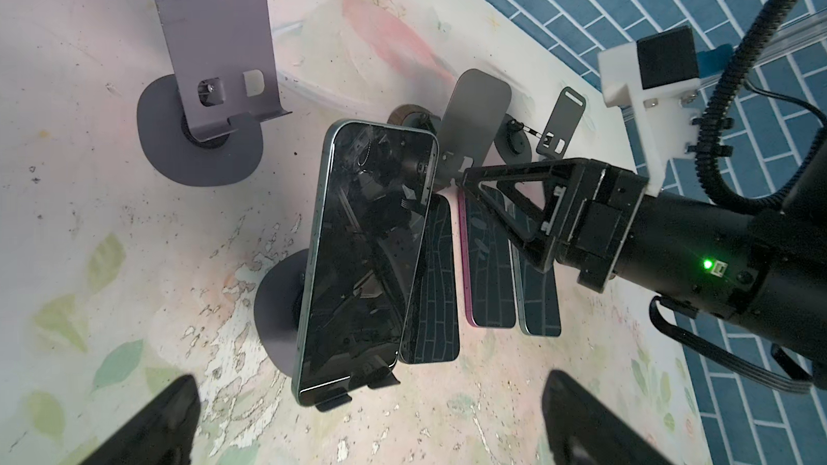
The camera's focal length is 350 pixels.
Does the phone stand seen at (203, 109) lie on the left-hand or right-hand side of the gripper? left
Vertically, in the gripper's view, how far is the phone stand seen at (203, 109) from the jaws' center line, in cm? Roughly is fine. up: 4cm
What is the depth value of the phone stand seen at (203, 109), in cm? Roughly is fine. approximately 20cm
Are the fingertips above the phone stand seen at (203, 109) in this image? no
